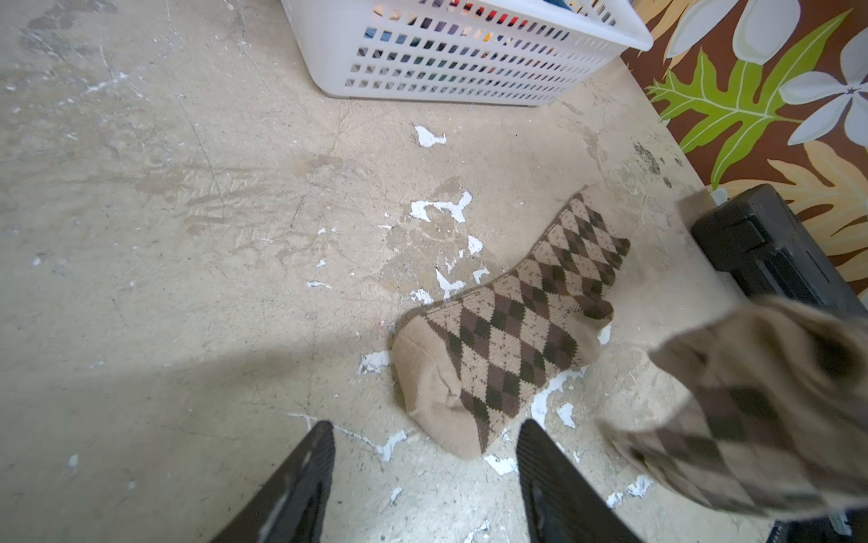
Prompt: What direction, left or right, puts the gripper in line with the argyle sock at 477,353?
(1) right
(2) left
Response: 1

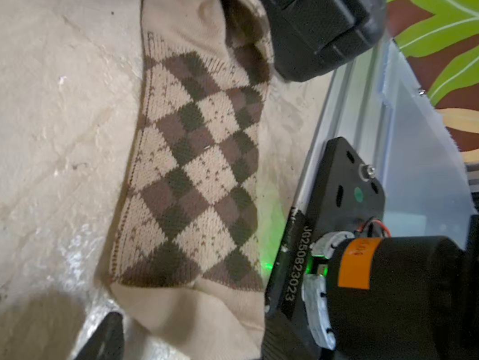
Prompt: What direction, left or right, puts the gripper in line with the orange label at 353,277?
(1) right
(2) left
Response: 1

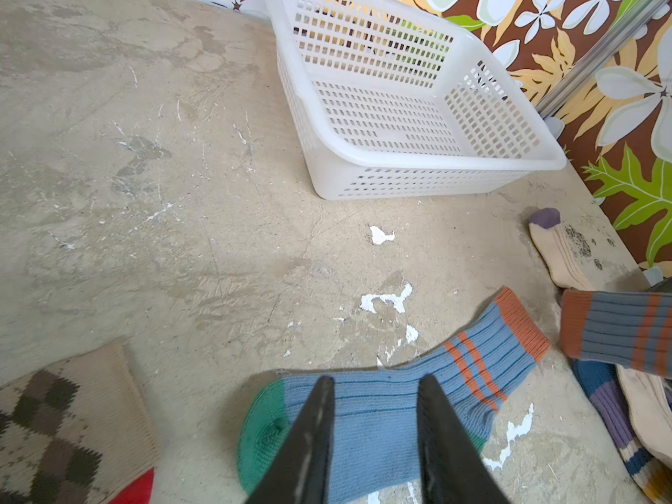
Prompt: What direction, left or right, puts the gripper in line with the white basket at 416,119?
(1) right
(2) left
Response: 1

